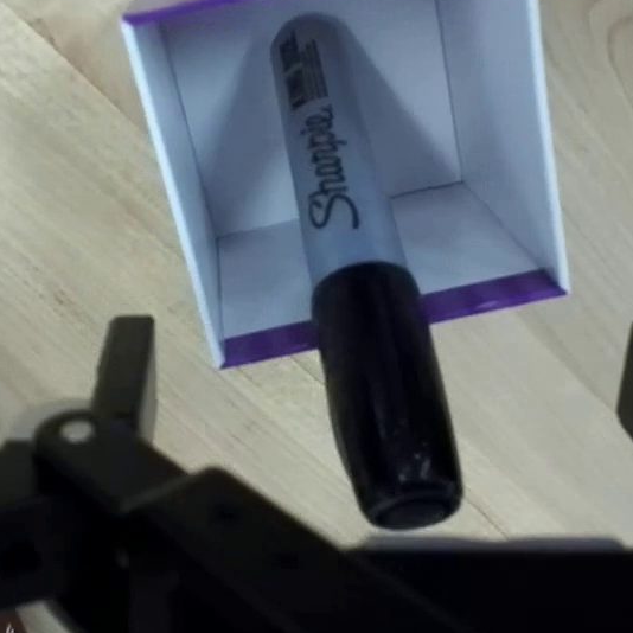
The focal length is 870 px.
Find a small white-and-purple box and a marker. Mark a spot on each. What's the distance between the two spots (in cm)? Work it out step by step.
Small white-and-purple box: at (503, 102), depth: about 20.1 cm
Marker: at (362, 275), depth: about 17.6 cm
Offset in the image plane: about 5.4 cm
Depth offset = 20.1 - 17.6 = 2.5 cm
Total distance = sqrt(offset in the image plane^2 + depth offset^2) = sqrt(5.4^2 + 2.5^2) = 6.0 cm
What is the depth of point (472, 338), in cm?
28.8
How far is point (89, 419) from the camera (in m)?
0.12
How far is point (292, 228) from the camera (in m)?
0.26
